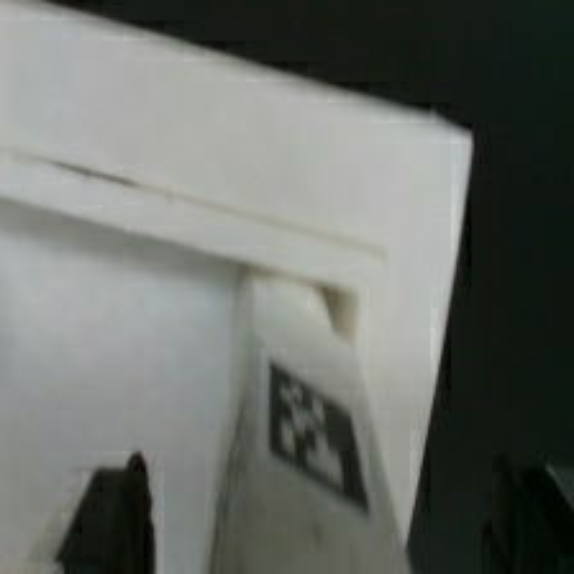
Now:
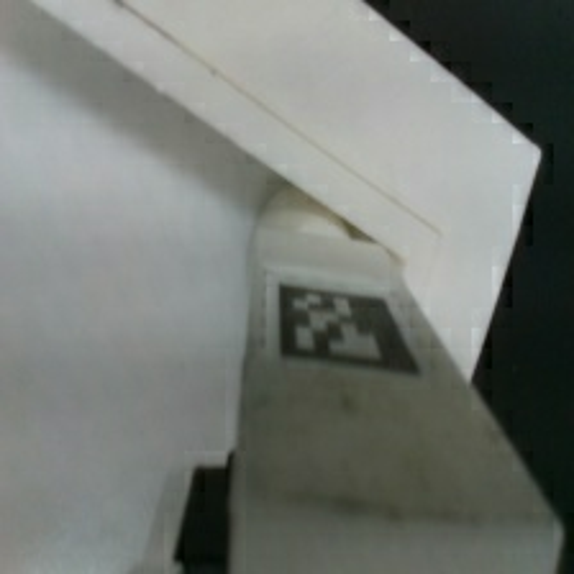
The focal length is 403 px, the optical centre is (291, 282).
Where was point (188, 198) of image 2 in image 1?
[175, 298]
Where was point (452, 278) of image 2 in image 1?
[407, 289]
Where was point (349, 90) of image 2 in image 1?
[289, 167]
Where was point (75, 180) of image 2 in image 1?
[78, 319]
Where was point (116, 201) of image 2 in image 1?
[114, 323]
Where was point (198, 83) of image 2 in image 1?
[159, 212]
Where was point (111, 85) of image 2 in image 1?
[98, 229]
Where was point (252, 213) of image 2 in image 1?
[232, 290]
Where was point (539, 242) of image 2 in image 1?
[504, 215]
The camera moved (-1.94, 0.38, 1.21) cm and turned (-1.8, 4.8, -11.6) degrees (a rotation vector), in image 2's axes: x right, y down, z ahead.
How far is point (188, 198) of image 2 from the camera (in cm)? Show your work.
In image 1: (175, 298)
Lens distortion: small, but non-square pixels can throw off triangulation
Depth ~ 12.4 cm
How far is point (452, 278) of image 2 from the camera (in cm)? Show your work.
In image 1: (407, 289)
Lens distortion: small
Without the rotation = (407, 289) rotated by (1.8, -4.8, 11.6) degrees = (369, 296)
Disparity in x = 369 - 452 = -83 px
Pixels from centre = 369 - 291 = 78 px
Depth = (focal length * move right - pixels from centre * move ahead) / disparity = (403 * (-1.94) - 78 * 1.21) / (-83) = (-781.82 - 94.38) / (-83) = -876.2 / (-83) = 10.6 cm
